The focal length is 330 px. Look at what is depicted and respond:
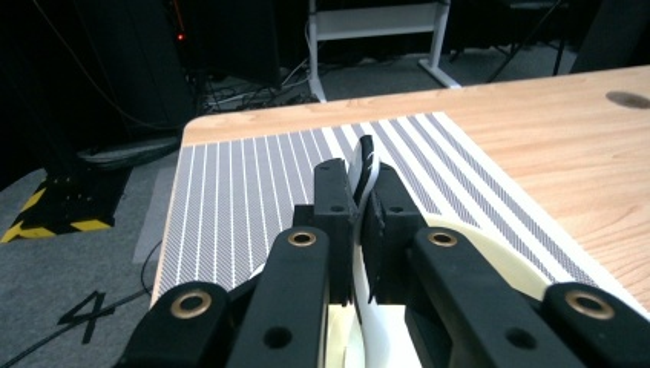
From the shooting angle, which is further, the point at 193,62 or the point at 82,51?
the point at 193,62

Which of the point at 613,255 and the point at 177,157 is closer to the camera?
the point at 613,255

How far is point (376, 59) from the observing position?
7.459ft

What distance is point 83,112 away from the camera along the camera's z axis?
1.371m

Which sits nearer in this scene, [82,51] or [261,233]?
[261,233]

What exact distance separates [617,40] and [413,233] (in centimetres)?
160.5

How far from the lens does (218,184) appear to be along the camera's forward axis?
31.0cm

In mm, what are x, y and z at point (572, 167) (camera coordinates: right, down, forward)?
(239, -16, 318)

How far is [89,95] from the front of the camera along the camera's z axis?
1340mm

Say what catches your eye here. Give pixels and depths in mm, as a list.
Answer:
- placemat (252,184): 309 mm

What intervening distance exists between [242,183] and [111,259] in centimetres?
102.4

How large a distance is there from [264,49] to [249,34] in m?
0.108

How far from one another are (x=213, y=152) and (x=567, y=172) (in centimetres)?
35.0

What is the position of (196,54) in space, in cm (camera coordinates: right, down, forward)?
(-74.7, -75.9, 193.3)

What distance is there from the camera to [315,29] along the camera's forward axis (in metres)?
1.832

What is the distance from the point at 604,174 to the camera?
31.1 centimetres

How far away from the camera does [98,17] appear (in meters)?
1.204

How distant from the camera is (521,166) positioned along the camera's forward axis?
1.053 feet
